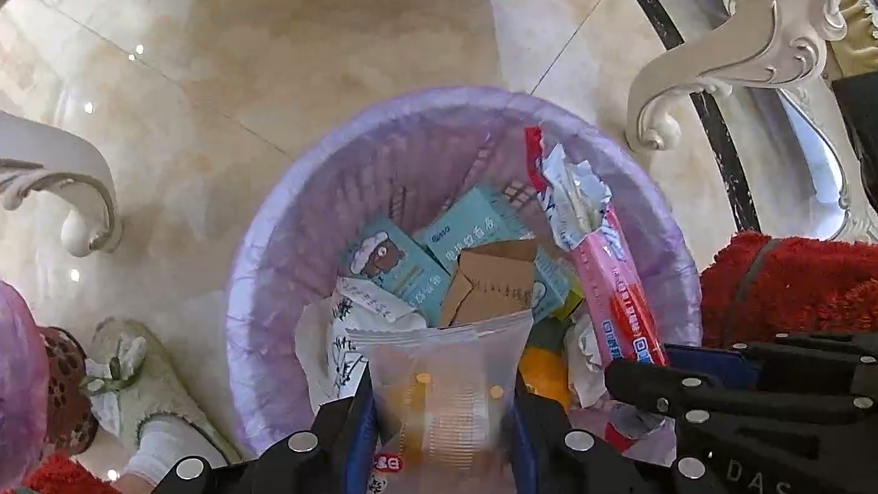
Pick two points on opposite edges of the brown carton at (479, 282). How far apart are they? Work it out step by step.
Physical size: about 4.1 cm
Edges: (448, 288), (536, 274)
Apparent size = sqrt((536 - 448)^2 + (288 - 274)^2) = 89 px
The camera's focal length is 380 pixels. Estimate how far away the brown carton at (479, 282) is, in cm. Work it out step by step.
Distance from the camera = focal length * physical size / apparent size = 380 * 4.1 / 89 = 17.5 cm
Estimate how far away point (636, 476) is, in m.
0.066
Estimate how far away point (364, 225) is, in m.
0.235
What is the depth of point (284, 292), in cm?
16.5
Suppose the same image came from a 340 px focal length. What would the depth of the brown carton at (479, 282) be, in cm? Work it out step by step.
Distance from the camera = focal length * physical size / apparent size = 340 * 4.1 / 89 = 15.7 cm
